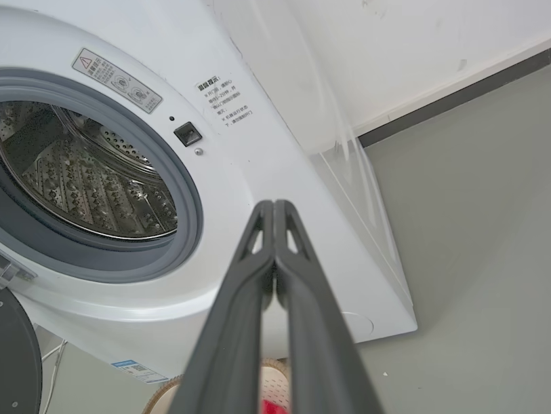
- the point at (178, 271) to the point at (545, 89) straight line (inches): 36.1
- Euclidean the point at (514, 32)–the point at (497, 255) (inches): 22.2
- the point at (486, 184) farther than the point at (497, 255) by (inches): 4.2
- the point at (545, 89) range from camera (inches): 30.6
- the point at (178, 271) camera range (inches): 20.4
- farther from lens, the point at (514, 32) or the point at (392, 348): point at (514, 32)
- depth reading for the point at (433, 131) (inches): 35.7
